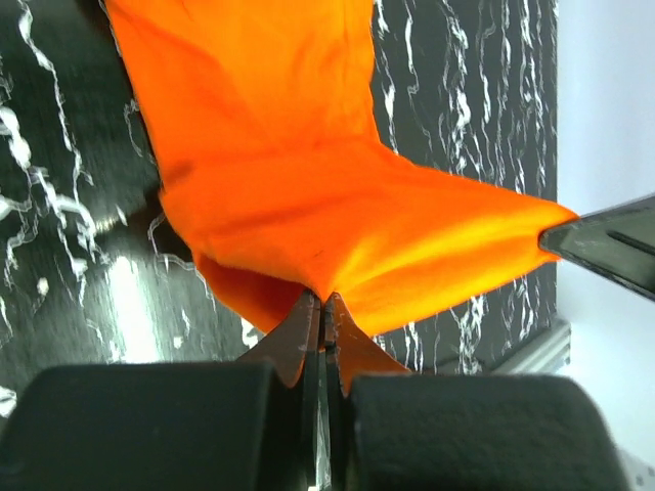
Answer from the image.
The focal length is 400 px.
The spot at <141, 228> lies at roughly 26.0 cm from the camera.
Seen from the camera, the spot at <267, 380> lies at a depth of 3.6 cm.
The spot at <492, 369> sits 57.3 cm from the camera.
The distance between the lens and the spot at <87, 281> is 24.3 cm.
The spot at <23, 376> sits 22.7 cm from the camera.
